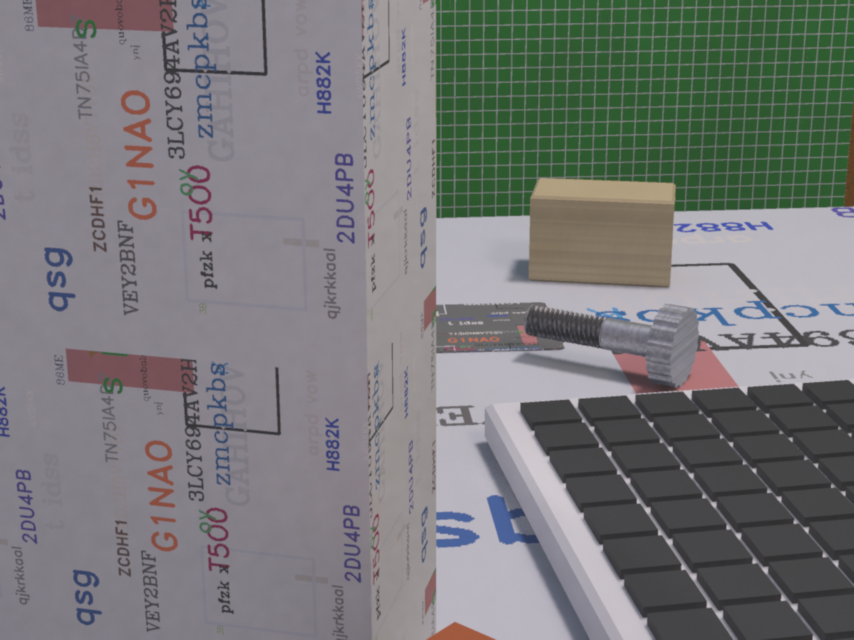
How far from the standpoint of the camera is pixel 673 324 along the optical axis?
0.54 m

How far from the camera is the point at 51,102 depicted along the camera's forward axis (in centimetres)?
29.7

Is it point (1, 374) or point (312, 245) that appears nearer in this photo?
point (312, 245)

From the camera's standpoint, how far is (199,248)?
0.30m

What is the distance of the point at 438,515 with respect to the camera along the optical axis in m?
0.46

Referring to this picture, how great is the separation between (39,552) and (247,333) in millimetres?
73

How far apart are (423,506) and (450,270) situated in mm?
328

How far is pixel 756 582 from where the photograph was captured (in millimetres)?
383

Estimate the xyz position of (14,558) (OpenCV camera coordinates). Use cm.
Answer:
(-8.9, 5.2, 33.5)

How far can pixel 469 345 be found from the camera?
0.59 metres

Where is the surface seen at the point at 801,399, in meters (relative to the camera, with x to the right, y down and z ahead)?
(0.120, 0.025, 0.494)

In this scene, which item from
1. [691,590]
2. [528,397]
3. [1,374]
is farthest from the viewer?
[528,397]

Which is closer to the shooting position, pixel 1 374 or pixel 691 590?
pixel 1 374

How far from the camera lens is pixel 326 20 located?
0.28m

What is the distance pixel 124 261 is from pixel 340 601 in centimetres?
8.2

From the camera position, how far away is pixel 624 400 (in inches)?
19.44

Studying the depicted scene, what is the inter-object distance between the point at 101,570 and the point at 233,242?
0.271ft
